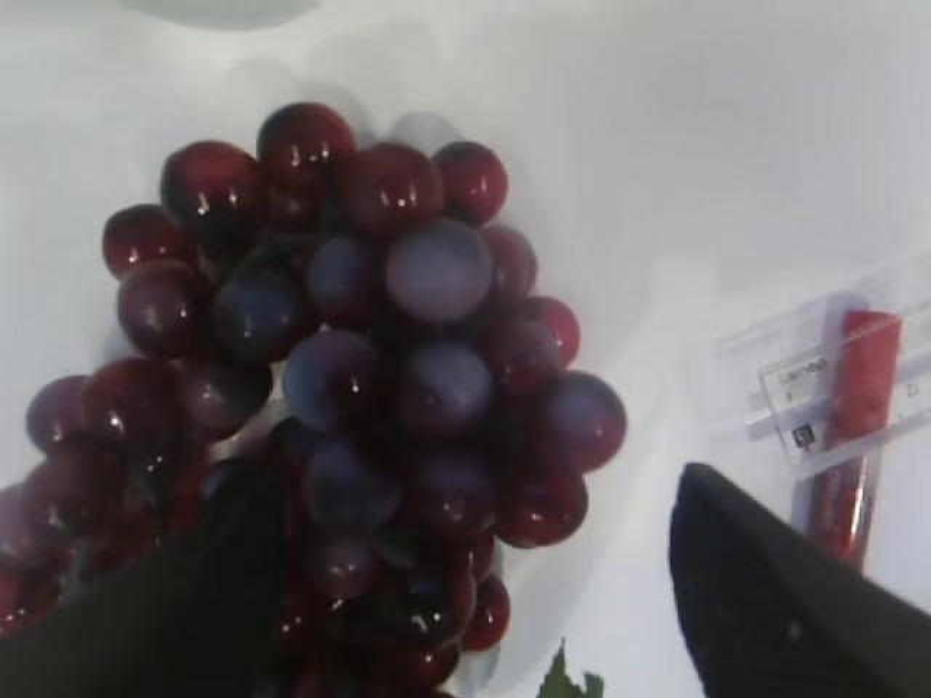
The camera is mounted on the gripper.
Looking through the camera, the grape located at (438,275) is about 11.9 cm away.
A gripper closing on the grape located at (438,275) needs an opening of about 1.8 cm.
